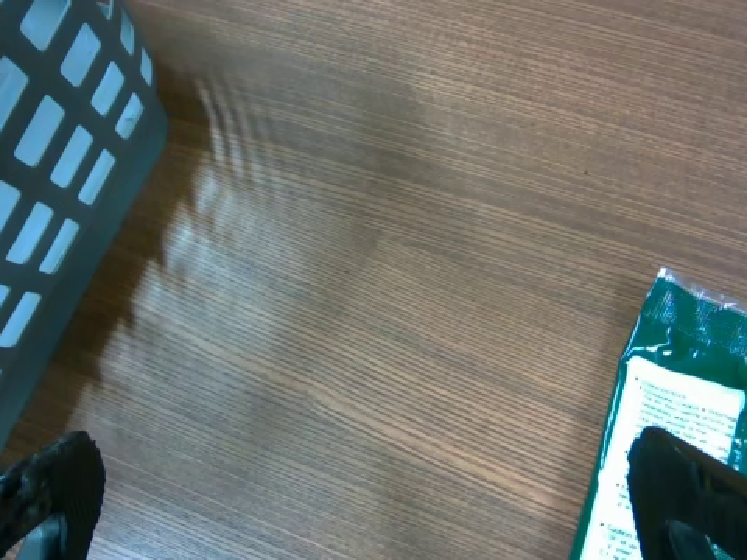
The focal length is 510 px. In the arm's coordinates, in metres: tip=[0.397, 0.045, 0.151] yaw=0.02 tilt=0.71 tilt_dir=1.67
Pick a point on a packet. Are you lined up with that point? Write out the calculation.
Packet: at (736, 378)
Going straight down, the gripper lands at: (386, 430)
Offset right in the image ≈ 0.165 m
Offset up in the image ≈ 0.024 m
Image right, in the arm's axes = (cos(yaw), sin(yaw)) = (cos(0.02), sin(0.02)) = (1.000, 0.020)
Image up, in the arm's axes = (-sin(yaw), cos(yaw)) = (-0.020, 1.000)
Move = offset right · image right + offset up · image up = 0.165 · (1.000, 0.020) + 0.024 · (-0.020, 1.000) = (0.165, 0.027) m
New position = tip + move = (0.397, 0.045) + (0.165, 0.027) = (0.562, 0.072) m
Length of the move = √(0.165² + 0.027²) = 0.167 m
Lined up (within 0.02 m)? 0.167 ≥ 0.02, so no
